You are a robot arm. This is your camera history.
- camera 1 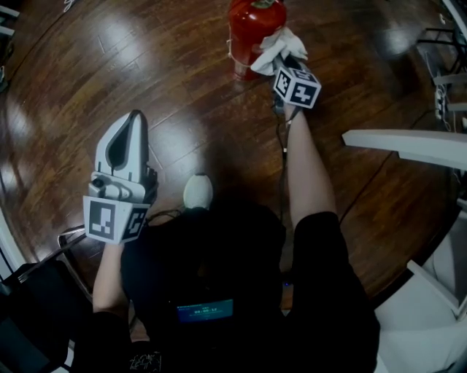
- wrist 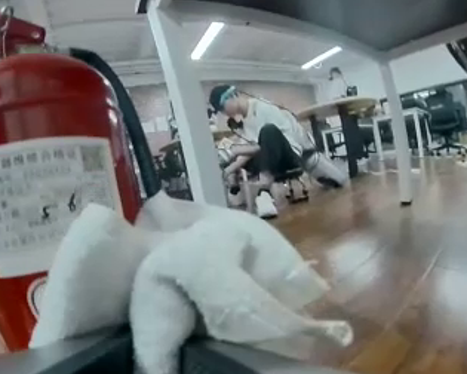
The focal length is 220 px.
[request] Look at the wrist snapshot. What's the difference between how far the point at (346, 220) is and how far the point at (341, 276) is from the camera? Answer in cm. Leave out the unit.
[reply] 46.3
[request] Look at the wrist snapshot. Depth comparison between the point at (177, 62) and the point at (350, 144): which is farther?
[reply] point at (350, 144)
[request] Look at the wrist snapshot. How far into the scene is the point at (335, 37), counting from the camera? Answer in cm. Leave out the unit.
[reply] 74.2
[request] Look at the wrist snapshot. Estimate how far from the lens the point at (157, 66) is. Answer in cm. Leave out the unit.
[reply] 386.0
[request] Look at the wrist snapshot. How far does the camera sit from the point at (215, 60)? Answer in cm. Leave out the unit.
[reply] 444.3
